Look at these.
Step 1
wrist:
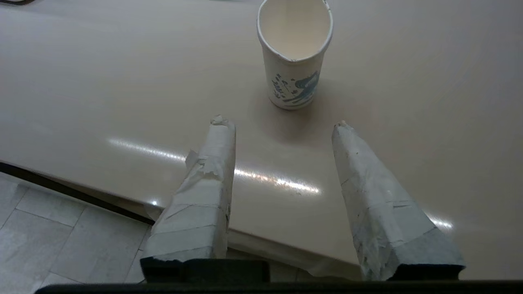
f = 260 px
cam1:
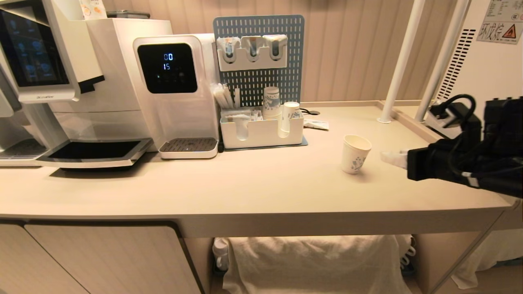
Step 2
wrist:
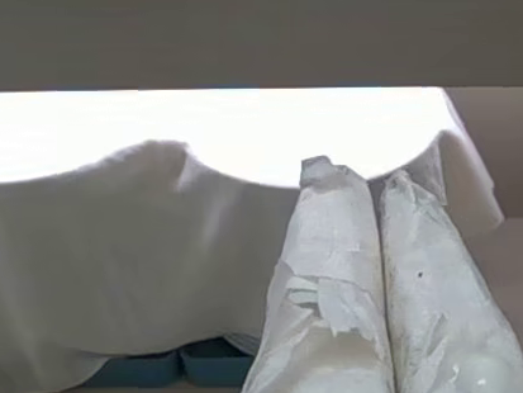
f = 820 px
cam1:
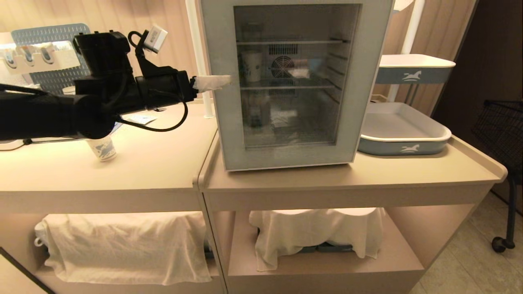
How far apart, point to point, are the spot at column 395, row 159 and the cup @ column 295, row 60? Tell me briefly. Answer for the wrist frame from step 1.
About 5.3 inches.
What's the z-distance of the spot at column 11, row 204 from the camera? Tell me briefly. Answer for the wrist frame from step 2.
I'd say 27.2 inches.
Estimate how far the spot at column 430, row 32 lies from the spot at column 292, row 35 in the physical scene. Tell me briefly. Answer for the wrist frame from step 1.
Best guess: 8.3 inches.
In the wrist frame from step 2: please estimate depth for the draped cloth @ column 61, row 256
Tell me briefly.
About 28.0 inches from the camera.
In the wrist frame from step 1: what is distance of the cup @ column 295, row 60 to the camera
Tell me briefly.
Approximately 7.4 inches.
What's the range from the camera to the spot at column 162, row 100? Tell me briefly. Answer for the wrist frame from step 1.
Looks like 11.6 inches.
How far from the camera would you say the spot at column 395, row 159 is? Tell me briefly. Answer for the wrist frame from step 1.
It's about 9.6 inches away.
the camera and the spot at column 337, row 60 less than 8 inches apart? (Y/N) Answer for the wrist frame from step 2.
N
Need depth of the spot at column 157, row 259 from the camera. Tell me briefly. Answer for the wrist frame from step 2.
That's 27.9 inches.
